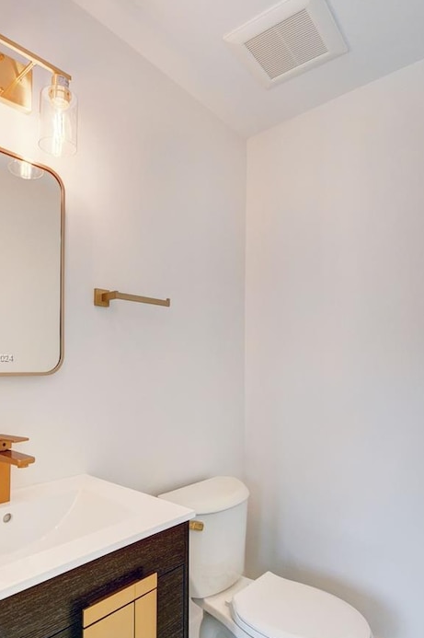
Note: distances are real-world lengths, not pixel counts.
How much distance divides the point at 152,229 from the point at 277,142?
915 millimetres

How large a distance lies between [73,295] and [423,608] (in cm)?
176

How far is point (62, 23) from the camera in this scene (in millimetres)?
1424

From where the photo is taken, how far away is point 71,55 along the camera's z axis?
4.73 ft

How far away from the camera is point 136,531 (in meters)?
0.93

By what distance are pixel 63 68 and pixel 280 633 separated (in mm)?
1909

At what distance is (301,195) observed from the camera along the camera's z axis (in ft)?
6.84

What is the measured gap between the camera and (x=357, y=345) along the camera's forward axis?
6.05 ft

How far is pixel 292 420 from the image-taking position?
1.98 m

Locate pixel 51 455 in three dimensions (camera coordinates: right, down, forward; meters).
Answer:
(-0.50, 0.42, 1.24)

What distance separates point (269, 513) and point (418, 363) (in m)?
0.99

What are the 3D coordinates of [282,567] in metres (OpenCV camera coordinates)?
(0.34, 1.19, 1.93)

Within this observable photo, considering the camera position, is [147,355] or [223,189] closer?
[147,355]

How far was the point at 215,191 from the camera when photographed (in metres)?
2.06

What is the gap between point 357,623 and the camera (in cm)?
128

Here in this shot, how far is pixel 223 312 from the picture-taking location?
204 cm

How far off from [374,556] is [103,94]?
208 centimetres

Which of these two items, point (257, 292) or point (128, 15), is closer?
point (128, 15)

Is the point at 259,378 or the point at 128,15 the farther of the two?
the point at 259,378

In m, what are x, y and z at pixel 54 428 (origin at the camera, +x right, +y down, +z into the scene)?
(-0.49, 0.34, 1.25)

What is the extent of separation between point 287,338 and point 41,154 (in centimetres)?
130
